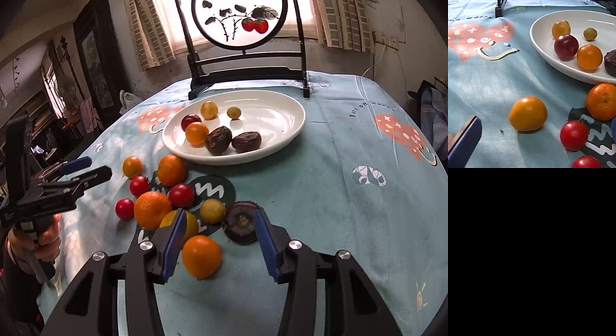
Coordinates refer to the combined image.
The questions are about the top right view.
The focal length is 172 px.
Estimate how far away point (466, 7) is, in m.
0.480
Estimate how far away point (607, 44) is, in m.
0.332
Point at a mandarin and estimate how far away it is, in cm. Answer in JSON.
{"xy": [604, 101], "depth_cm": 18.3}
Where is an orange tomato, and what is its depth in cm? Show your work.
Position in the image: (527, 113)
Edge pixels: (509, 122), (546, 107)
Apparent size = sqrt((546 - 509)^2 + (122 - 107)^2) = 40 px
Real size: about 4.3 cm
Depth = focal length * real size / apparent size = 172 * 4.3 / 40 = 18.5 cm
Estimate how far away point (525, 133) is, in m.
0.184
